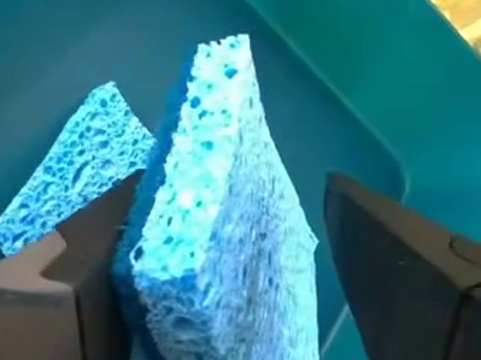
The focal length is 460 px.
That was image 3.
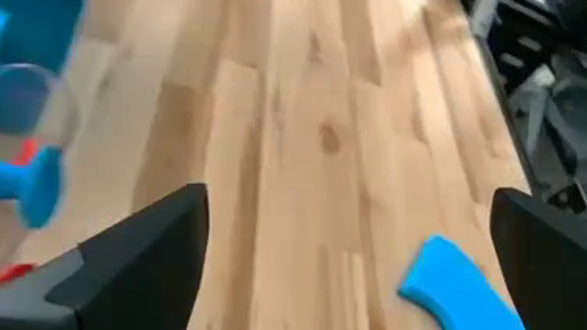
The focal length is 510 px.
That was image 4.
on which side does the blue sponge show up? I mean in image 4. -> Right.
